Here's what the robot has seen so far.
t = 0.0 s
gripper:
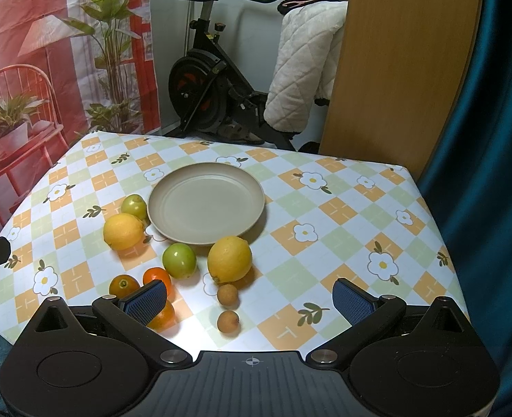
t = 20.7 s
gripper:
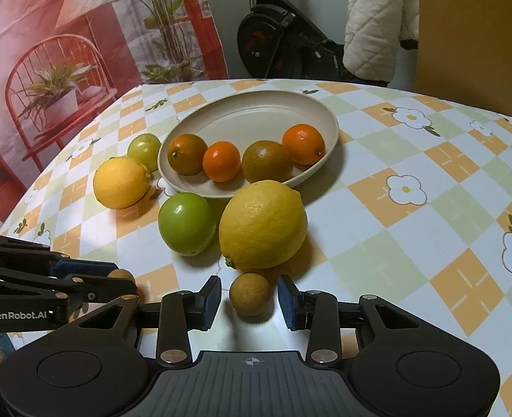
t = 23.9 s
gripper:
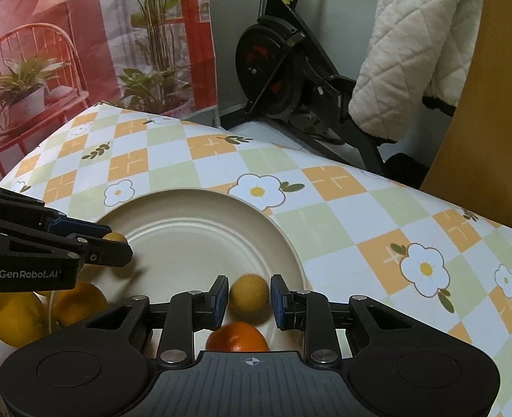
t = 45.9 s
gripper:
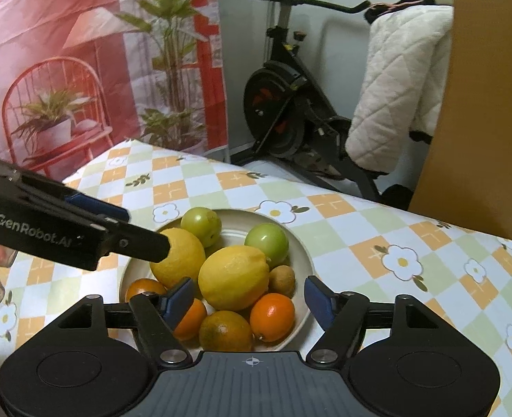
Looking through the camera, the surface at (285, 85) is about 105.5 centimetres away.
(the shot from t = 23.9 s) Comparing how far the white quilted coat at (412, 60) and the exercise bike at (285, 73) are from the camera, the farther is the exercise bike.
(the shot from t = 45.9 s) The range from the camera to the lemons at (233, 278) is 20.3 centimetres.
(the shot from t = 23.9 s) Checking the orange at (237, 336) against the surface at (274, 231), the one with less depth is the orange at (237, 336).
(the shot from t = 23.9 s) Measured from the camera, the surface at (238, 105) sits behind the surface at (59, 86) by 80.8 centimetres.
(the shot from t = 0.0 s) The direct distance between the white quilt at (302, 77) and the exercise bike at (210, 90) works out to 66.3 centimetres.
